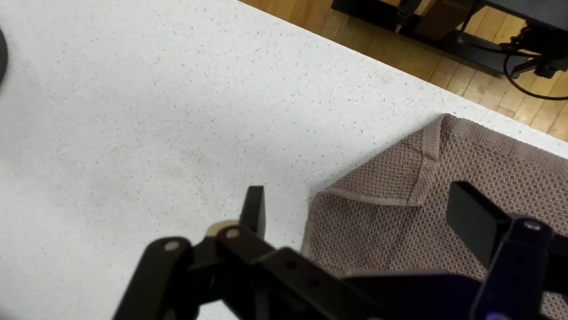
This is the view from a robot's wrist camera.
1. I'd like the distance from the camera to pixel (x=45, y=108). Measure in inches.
18.2 inches.
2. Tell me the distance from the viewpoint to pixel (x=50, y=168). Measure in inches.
I'd estimate 18.8 inches.
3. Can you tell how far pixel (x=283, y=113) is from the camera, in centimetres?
Around 39.3 centimetres.
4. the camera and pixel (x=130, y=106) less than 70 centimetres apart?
Yes
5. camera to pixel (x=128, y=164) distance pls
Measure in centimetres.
Around 44.9 centimetres.
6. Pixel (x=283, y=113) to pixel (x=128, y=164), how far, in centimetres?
~21.7 centimetres
